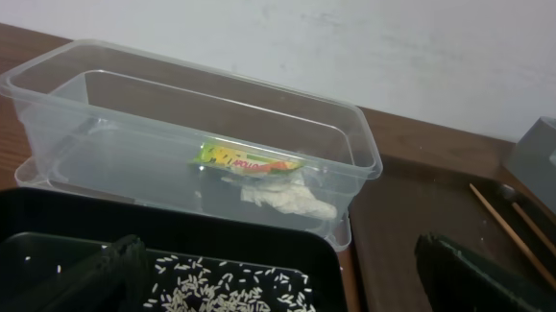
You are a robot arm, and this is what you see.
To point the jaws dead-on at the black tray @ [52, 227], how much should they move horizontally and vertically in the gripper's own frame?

Left 18.0 cm and down 9.7 cm.

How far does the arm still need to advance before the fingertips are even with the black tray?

About 11.8 cm.

